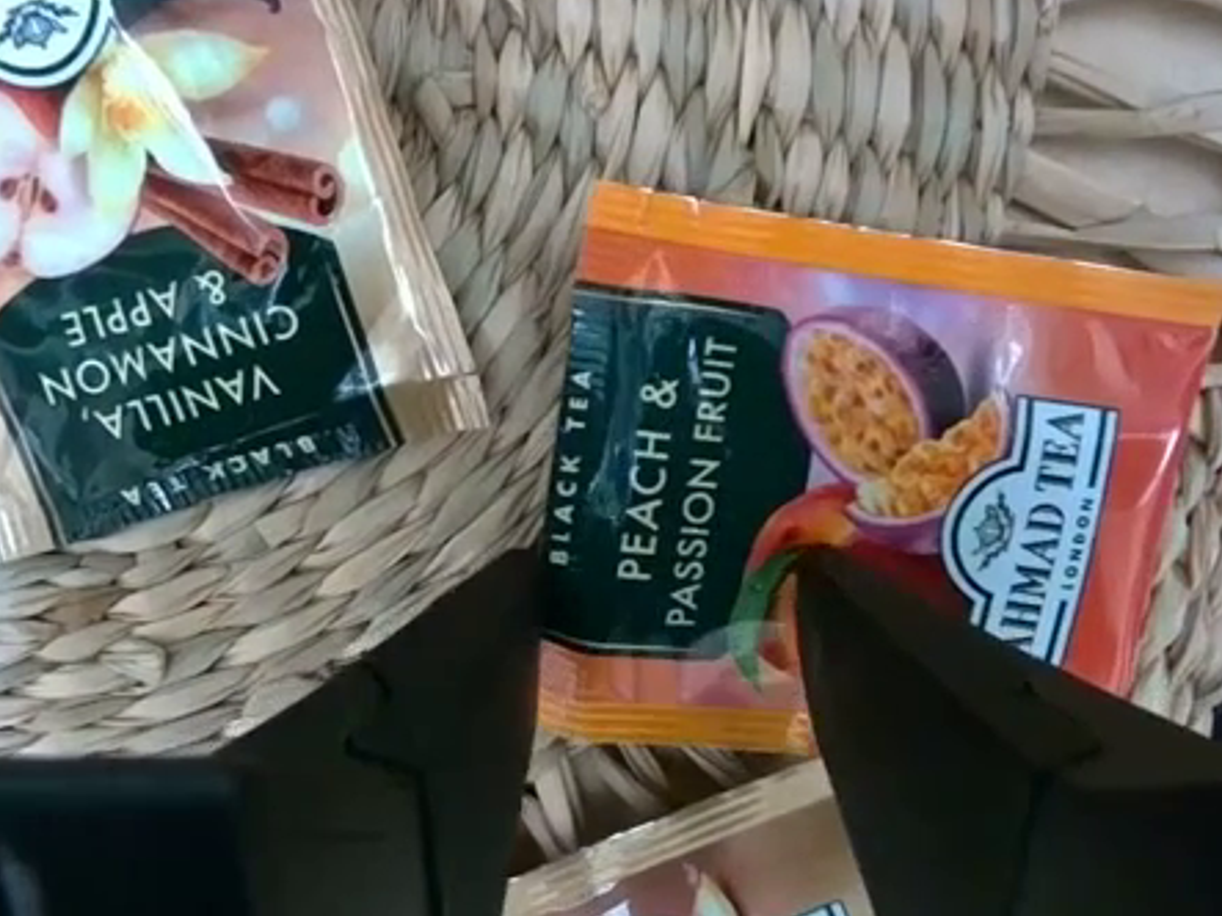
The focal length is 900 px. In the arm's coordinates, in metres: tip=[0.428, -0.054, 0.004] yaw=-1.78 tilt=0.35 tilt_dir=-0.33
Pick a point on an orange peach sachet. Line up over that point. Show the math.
Orange peach sachet: pixel (878, 495)
Spot straight below the gripper: (675, 591)
Gap right in the image: about 0.023 m
Gap up in the image: about 0.012 m
Image right, in the arm's axes = (cos(yaw), sin(yaw)) = (cos(-1.78), sin(-1.78)) = (-0.208, -0.978)
Image up, in the arm's axes = (-sin(yaw), cos(yaw)) = (0.978, -0.208)
Move = gap right * image right + gap up * image up = 0.023 * (-0.208, -0.978) + 0.012 * (0.978, -0.208) = (0.007, -0.025) m
Target = tip + move = (0.428, -0.054) + (0.007, -0.025) = (0.435, -0.079) m
Length of the move = sqrt(0.007^2 + (-0.025)^2) = 0.026 m
Lined up before moving (within 0.02 m)? 0.026 >= 0.02, so no
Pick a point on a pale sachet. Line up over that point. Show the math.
Pale sachet: pixel (122, 219)
Spot straight below the gripper: (675, 591)
Gap right in the image: about -0.061 m
Gap up in the image: about 0.042 m
Image right, in the arm's axes = (cos(yaw), sin(yaw)) = (cos(-1.78), sin(-1.78)) = (-0.208, -0.978)
Image up, in the arm's axes = (-sin(yaw), cos(yaw)) = (0.978, -0.208)
Move = gap right * image right + gap up * image up = -0.061 * (-0.208, -0.978) + 0.042 * (0.978, -0.208) = (0.054, 0.051) m
Target = tip + move = (0.428, -0.054) + (0.054, 0.051) = (0.482, -0.003) m
Length of the move = sqrt(0.054^2 + 0.051^2) = 0.074 m
Lined up before moving (within 0.02 m)? 0.074 >= 0.02, so no
